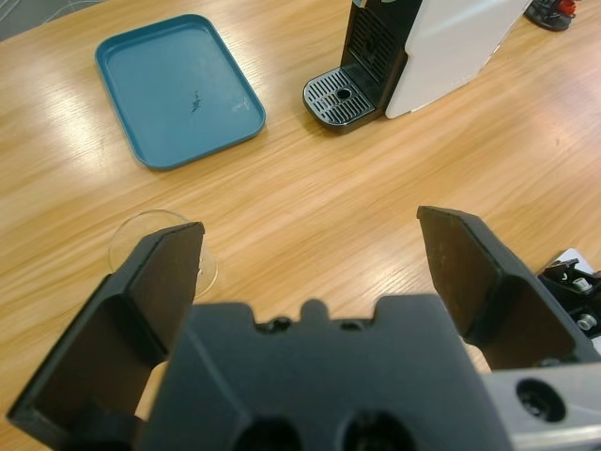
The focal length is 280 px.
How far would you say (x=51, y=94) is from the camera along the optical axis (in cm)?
36.5

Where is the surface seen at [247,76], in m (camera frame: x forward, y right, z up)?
(0.401, -0.086, 0.240)

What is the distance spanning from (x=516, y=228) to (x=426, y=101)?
214mm

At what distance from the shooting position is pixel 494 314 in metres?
0.078

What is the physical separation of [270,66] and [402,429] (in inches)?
18.65

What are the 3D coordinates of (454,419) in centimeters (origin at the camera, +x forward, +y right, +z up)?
(3.9, 2.1, -2.5)

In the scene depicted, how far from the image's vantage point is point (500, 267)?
7.4 cm

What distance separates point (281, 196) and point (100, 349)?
0.293 metres

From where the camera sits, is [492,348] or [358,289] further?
[358,289]

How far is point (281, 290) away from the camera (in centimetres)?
31.3

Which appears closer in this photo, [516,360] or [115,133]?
[516,360]

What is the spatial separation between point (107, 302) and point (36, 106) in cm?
46.6

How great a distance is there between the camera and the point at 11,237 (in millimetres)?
305

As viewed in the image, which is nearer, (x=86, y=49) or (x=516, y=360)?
(x=516, y=360)

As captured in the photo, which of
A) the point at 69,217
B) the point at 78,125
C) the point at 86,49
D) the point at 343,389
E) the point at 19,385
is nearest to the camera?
the point at 343,389

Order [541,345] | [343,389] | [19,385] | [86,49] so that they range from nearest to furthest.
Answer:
[343,389] → [541,345] → [19,385] → [86,49]

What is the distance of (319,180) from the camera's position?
1.177 ft

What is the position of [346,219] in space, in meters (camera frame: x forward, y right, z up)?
(0.345, 0.049, 0.030)

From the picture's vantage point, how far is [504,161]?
1.282ft

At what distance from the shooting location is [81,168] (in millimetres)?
337

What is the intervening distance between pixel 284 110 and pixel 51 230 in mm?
318

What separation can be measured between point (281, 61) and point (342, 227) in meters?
0.274

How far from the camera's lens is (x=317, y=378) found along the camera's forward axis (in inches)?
1.76
